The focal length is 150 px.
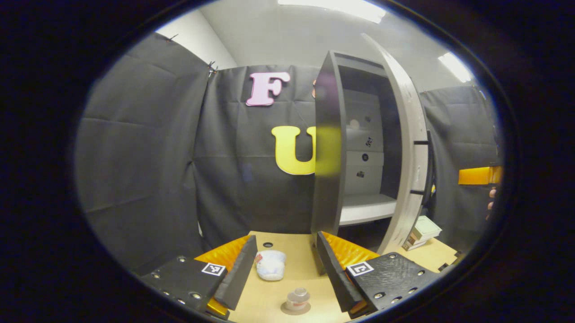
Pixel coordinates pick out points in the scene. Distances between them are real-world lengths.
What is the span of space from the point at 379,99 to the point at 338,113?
0.553 meters

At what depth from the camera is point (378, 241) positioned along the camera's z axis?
1.610ft

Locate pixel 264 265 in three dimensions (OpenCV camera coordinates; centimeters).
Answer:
(-9.0, 46.9, 43.8)

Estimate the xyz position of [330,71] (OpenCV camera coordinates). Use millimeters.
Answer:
(153, -364, 380)

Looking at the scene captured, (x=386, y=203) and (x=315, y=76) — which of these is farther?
(x=315, y=76)

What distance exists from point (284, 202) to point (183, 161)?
69.1 cm

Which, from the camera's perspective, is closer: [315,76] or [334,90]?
[334,90]

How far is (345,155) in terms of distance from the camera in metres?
0.363

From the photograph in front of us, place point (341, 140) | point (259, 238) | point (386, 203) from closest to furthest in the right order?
point (341, 140)
point (386, 203)
point (259, 238)

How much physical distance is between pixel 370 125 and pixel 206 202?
1.146m

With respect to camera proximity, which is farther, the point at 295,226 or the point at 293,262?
the point at 295,226

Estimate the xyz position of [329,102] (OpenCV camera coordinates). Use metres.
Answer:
(0.150, -0.249, 0.449)

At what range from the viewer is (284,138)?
0.847 m

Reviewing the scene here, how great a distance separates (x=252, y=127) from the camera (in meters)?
0.857

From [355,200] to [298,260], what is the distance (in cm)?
45.1

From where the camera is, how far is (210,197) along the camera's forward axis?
0.832 metres

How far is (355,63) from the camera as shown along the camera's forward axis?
36.6 cm

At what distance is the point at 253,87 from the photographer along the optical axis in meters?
0.868

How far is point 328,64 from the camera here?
39.7 centimetres

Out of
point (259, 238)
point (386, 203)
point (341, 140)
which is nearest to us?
point (341, 140)

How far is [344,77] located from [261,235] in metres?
1.112

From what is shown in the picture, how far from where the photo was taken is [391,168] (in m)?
0.602

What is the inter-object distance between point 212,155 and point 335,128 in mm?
759
